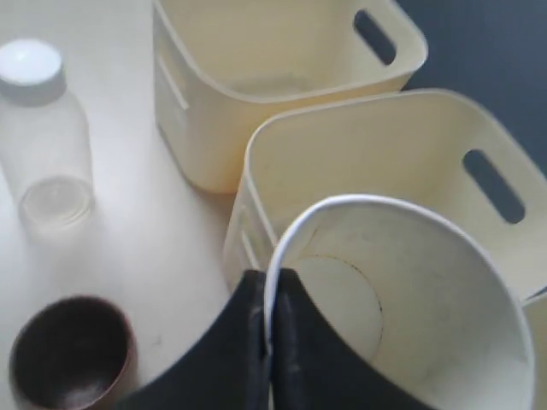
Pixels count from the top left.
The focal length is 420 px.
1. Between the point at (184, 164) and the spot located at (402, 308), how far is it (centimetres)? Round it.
29 centimetres
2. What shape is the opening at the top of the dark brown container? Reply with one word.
Round
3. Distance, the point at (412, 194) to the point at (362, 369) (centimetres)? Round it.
41 centimetres
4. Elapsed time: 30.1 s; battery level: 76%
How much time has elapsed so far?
30.1 s
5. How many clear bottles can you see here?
Just one
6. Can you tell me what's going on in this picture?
A dark gripper holds a pale, round-rimmed container above a light surface, with cream bins, a clear bottle and a dark brown cup nearby.
